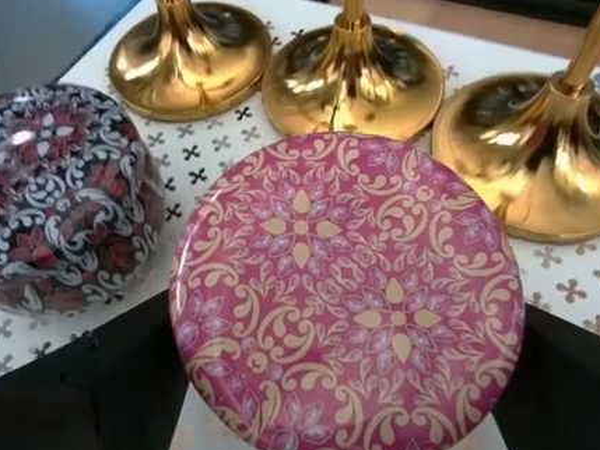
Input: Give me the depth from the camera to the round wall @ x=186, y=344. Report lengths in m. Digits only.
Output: 0.075
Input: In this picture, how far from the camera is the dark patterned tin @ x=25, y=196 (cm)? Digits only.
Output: 10.5
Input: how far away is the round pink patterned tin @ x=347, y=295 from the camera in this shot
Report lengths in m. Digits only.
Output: 0.078
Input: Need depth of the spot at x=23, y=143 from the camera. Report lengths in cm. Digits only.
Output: 11.3
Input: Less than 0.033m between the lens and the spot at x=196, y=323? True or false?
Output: False.
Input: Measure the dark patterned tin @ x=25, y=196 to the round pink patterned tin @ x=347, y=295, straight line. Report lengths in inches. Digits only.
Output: 3.2
